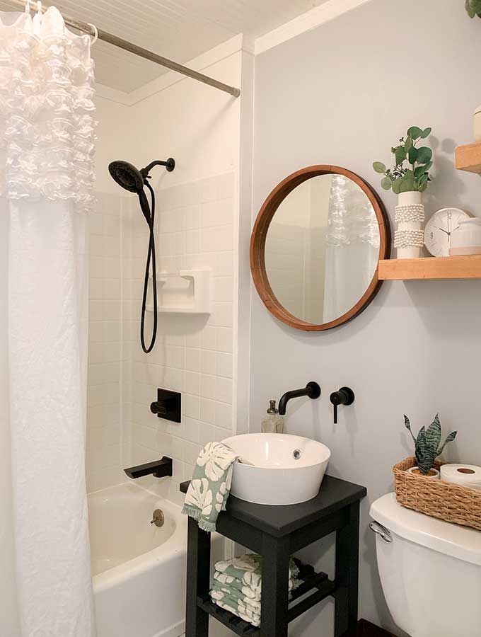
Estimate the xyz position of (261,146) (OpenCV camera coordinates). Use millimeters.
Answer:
(83, -688, 2086)

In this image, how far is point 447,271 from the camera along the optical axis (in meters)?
1.35

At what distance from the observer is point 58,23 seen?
1396 mm

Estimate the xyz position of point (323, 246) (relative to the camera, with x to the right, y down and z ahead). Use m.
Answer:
(0.29, -0.25, 1.85)

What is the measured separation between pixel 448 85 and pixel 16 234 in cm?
130

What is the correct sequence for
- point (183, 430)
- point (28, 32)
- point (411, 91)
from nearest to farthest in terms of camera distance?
1. point (28, 32)
2. point (411, 91)
3. point (183, 430)

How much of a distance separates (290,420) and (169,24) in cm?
157

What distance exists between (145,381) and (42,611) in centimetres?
126

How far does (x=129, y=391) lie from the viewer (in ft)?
8.77

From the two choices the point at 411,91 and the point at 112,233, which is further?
the point at 112,233

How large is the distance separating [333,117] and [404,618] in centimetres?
157

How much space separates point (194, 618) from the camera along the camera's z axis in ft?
5.69

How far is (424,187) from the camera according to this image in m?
1.50

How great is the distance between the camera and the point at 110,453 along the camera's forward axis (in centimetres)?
264

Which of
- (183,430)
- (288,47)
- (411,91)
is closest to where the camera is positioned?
(411,91)

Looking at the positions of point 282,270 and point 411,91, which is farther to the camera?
point 282,270

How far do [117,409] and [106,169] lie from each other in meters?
1.21

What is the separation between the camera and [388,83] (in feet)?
5.50

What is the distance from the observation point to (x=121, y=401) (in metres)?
2.69

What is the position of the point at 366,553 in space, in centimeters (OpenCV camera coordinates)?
(42, 78, 174)

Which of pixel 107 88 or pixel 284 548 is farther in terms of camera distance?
pixel 107 88

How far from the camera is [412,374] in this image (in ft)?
5.32

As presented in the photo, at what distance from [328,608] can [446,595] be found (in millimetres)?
695
